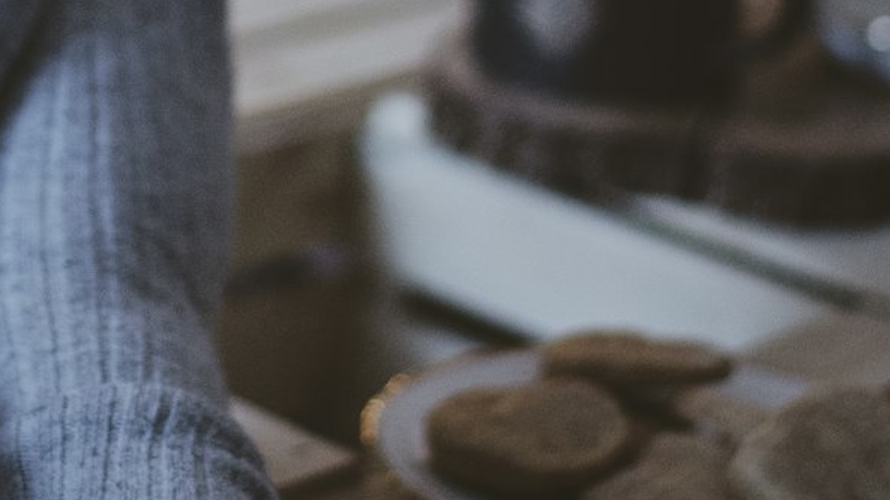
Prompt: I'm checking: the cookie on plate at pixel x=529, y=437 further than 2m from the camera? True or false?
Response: False

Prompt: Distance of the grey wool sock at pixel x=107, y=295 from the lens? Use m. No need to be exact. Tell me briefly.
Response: Roughly 1.1m from the viewpoint.

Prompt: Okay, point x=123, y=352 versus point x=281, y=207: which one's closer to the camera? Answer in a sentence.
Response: Point x=123, y=352 is in front.

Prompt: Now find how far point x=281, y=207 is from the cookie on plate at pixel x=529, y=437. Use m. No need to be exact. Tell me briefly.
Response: Around 0.3m, point to point.

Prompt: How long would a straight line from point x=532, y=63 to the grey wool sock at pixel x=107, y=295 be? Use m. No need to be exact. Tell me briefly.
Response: About 0.3m apart.

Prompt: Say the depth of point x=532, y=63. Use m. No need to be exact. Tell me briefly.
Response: Maybe 1.3m.

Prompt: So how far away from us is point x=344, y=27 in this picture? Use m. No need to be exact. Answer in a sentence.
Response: That's 1.5m.

